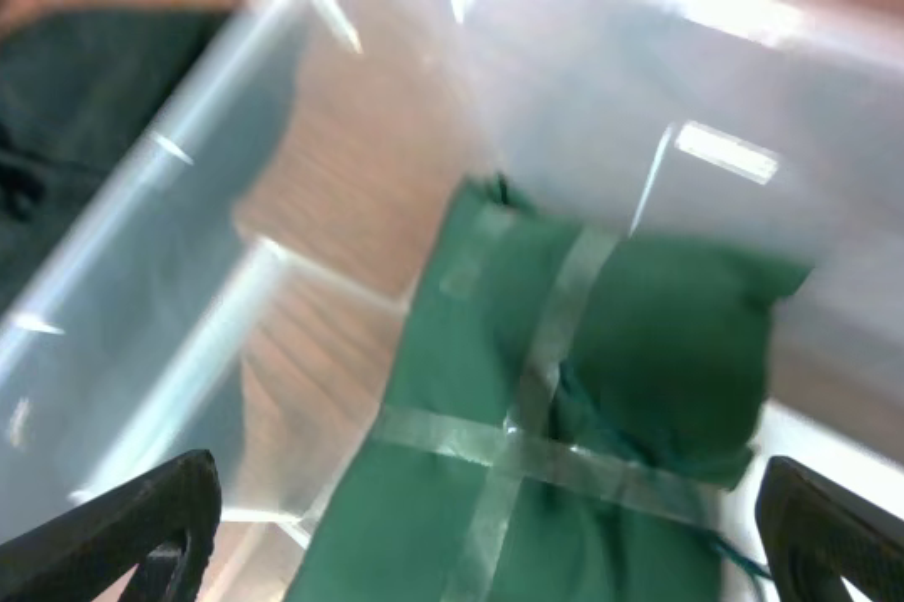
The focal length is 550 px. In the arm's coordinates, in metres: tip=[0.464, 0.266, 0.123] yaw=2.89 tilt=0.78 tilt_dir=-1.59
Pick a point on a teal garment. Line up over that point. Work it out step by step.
Teal garment: pixel (666, 358)
Where the gripper would land: (541, 492)
Gap right in the image ≈ 0.039 m
Gap up in the image ≈ 0.038 m
Image right, in the arm's axes = (cos(yaw), sin(yaw)) = (cos(2.89), sin(2.89)) = (-0.969, 0.249)
Image up, in the arm's axes = (-sin(yaw), cos(yaw)) = (-0.249, -0.969)
Move = gap right · image right + gap up · image up = 0.039 · (-0.969, 0.249) + 0.038 · (-0.249, -0.969) = (-0.047, -0.027) m
New position = tip + move = (0.464, 0.266) + (-0.047, -0.027) = (0.417, 0.239) m
Length of the move = √((-0.047)² + (-0.027)²) = 0.054 m
Lined up already (within 0.02 m)? 0.054 ≥ 0.02, so no
